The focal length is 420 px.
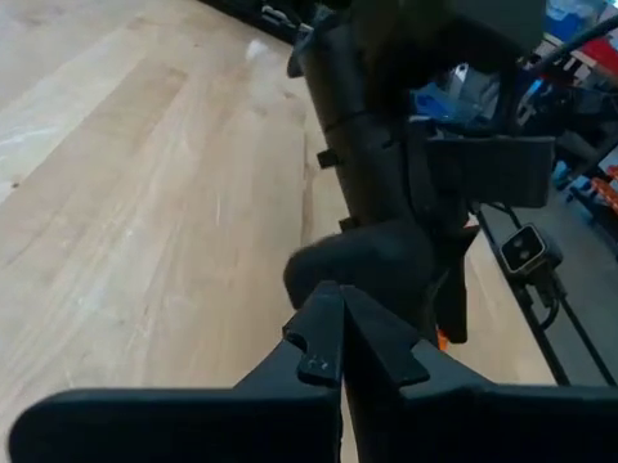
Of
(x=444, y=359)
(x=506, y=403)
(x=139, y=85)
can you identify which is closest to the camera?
(x=506, y=403)

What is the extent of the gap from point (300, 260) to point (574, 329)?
2.341m

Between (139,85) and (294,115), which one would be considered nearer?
(139,85)

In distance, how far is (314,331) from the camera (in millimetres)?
77

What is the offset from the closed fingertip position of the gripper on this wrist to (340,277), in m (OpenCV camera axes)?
(0.007, 0.000, 0.077)

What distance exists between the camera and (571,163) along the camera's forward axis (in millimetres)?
3587

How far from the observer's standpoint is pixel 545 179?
21.2 cm

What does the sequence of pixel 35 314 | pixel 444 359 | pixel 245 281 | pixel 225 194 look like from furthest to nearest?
1. pixel 225 194
2. pixel 245 281
3. pixel 35 314
4. pixel 444 359

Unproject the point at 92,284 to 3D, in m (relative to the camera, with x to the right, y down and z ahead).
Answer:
(-0.119, 0.029, 0.223)

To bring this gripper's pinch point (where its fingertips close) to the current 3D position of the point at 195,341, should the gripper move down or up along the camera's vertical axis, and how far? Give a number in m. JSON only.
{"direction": "down", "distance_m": 0.040}

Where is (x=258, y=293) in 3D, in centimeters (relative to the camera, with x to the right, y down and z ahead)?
(-3.4, 4.1, 27.3)

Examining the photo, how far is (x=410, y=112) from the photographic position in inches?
9.14

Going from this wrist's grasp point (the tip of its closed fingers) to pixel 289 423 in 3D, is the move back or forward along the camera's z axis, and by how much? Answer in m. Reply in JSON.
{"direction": "back", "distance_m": 0.075}

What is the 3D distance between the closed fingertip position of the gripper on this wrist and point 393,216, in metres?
0.129

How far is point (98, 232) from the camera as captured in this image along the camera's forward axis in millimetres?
250

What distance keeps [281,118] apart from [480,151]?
0.306 m

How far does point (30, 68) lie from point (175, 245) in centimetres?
21.7

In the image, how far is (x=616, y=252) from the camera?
3.153 metres

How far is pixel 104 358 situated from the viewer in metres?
0.197

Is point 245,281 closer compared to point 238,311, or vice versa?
point 238,311

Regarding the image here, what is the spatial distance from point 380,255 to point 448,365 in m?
0.121

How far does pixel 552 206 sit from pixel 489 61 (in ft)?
12.137

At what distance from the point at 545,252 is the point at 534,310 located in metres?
0.059

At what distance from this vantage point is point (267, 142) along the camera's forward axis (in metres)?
0.427

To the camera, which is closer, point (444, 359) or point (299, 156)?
point (444, 359)

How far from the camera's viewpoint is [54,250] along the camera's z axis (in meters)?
0.227

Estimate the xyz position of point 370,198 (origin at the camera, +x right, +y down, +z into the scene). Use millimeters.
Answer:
(34, -18, 233)
